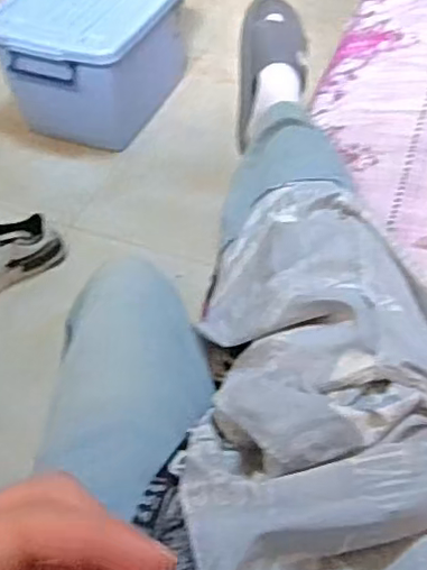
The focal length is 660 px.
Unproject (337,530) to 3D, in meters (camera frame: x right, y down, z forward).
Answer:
(0.079, 0.154, 0.410)

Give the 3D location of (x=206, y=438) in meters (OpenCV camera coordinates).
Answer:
(-0.004, 0.118, 0.510)

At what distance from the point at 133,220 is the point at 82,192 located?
0.556 feet

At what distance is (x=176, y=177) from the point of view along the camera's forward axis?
1.566m

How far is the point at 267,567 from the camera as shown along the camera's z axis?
40.9 centimetres

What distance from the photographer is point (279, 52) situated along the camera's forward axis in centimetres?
105.9

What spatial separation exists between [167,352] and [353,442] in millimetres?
212

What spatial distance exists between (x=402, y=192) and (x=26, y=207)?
1.090 m

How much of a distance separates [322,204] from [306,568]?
16.32 inches

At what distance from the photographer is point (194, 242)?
142.7 centimetres

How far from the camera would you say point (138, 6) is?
1.536 meters

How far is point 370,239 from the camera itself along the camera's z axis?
0.677m

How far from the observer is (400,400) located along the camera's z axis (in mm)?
498

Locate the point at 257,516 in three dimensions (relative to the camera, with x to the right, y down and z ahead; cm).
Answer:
(3.0, 15.7, 44.7)

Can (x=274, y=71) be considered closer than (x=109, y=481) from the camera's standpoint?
No

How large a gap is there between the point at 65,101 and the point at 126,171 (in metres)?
0.205

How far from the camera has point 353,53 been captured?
1155 mm

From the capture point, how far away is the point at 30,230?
1.385m

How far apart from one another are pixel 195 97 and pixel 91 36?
33.7 centimetres
